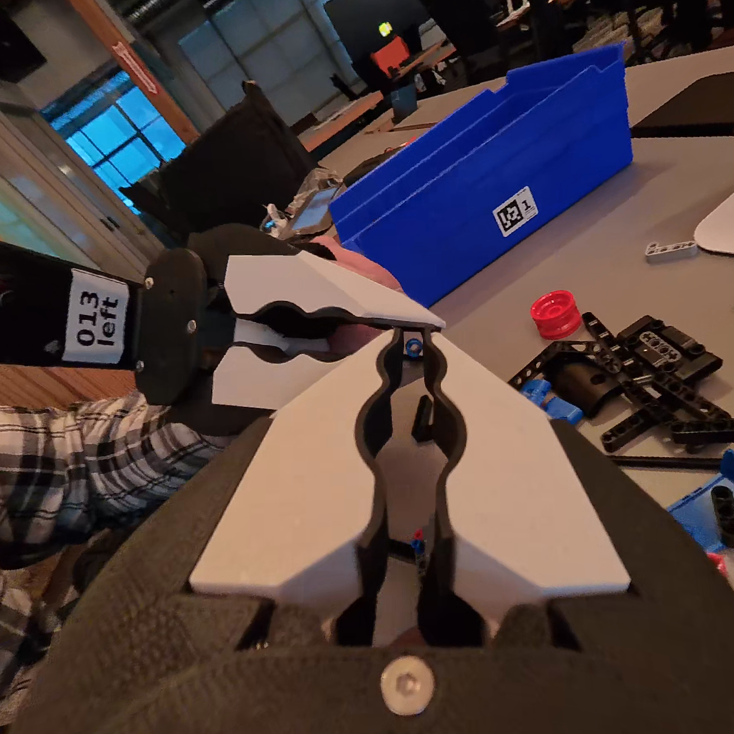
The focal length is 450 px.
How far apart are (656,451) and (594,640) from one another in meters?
0.188

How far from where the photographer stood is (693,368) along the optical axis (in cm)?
20.6

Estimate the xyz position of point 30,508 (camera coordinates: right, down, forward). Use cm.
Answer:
(-26.6, 11.4, 39.0)

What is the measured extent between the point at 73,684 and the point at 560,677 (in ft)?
0.185

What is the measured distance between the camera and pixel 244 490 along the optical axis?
0.263 feet

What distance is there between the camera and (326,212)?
82.0 centimetres

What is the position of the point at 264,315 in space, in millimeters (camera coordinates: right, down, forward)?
(-40, -21, 190)

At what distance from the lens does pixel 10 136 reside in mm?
4446

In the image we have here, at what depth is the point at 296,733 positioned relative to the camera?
1.81 inches

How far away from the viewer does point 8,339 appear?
18.0 cm

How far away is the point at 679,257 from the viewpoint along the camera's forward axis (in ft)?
0.944

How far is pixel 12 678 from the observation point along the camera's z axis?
1.002ft

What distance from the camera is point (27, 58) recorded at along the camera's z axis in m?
5.089

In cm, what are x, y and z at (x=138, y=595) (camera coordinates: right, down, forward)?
(-3.1, 3.1, 6.5)

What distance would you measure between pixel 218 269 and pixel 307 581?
168mm

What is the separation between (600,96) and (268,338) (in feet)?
1.228
